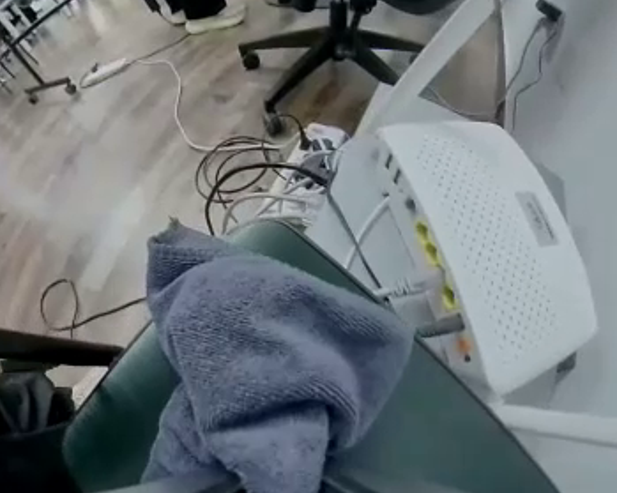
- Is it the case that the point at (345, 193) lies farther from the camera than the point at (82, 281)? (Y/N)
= N
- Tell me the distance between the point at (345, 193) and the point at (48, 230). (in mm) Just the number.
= 1061
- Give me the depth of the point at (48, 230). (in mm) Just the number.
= 719
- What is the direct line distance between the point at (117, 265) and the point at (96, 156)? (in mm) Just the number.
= 526
